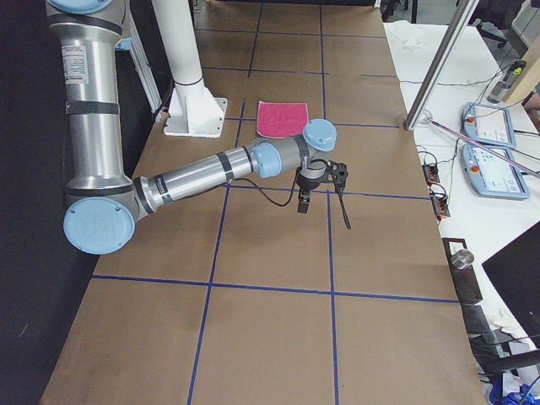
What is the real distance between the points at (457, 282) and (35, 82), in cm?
140.3
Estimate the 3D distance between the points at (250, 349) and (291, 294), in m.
0.206
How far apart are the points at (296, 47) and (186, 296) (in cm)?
153.3
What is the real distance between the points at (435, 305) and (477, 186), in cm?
65.6
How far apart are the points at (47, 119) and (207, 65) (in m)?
1.038
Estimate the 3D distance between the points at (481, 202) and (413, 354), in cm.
78.8
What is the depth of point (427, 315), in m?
0.965
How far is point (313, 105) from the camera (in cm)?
154.0
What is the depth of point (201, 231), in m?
1.130
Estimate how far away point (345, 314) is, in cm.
96.7
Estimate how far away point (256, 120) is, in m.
1.471
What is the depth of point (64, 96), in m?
0.938
